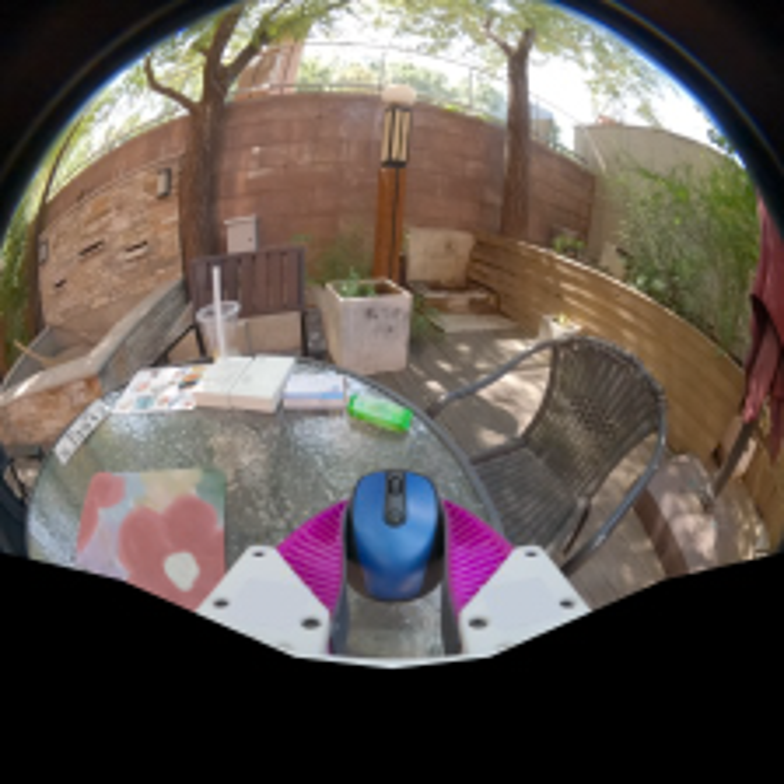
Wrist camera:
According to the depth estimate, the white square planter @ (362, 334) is 171.8 centimetres from the camera.
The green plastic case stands 1.6 centimetres high.
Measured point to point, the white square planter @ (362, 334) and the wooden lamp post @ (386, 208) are 97.3 centimetres apart.
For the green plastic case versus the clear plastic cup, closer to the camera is the green plastic case.
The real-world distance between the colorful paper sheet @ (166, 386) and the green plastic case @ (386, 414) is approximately 42.6 centimetres.
